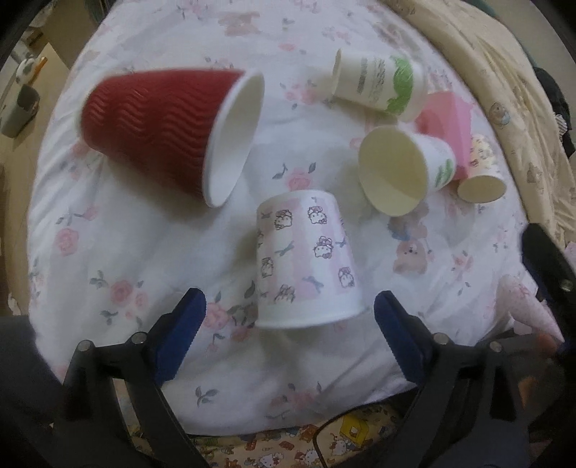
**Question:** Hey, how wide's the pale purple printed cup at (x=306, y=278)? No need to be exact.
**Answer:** ~5 cm

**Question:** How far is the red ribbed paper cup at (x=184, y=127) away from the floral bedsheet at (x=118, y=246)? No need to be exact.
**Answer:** ~10 cm

